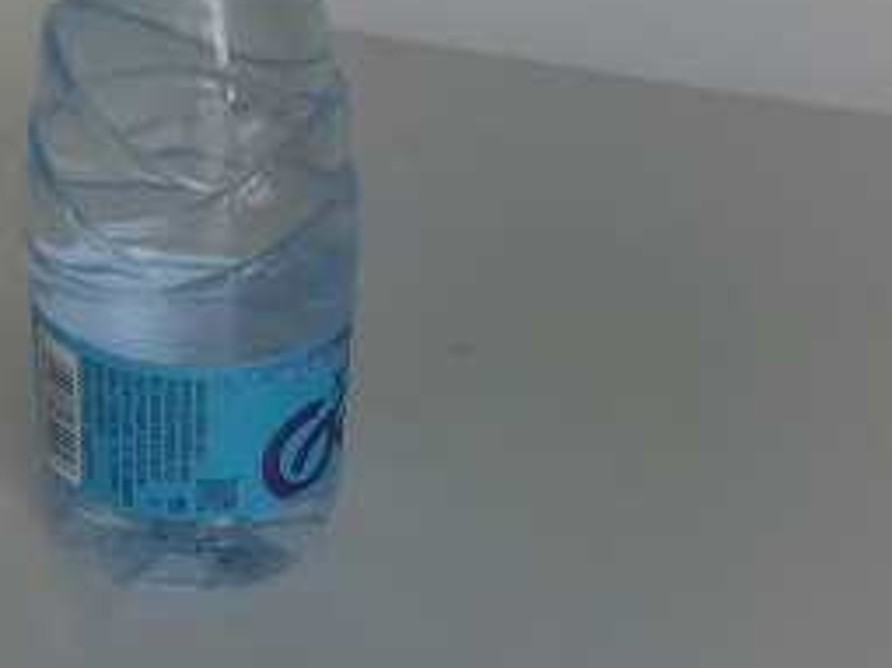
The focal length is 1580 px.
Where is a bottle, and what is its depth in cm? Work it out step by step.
Location: (190, 215)
Edge pixels: (29, 199), (355, 199)
Apparent size = 355 - 29 = 326 px
Actual size ≈ 6.3 cm
Distance = focal length · actual size / apparent size = 1580 · 6.3 / 326 = 30.5 cm
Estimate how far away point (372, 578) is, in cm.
35.9
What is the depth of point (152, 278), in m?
0.30
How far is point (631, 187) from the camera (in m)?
0.56
